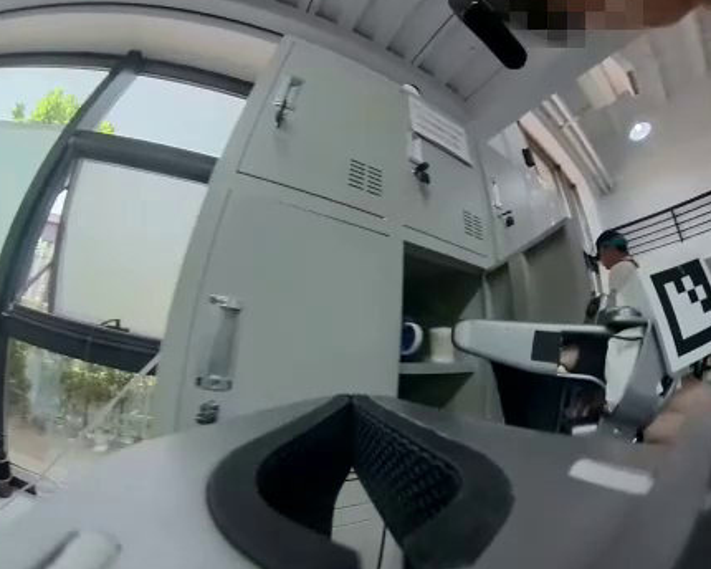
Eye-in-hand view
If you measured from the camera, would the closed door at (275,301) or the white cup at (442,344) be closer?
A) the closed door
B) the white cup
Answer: A)
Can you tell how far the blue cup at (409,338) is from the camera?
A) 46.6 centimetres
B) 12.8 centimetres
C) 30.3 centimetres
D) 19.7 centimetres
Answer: A)
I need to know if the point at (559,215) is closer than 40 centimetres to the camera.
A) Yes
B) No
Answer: B)
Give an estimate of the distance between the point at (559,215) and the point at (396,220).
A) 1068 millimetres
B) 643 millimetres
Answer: A)
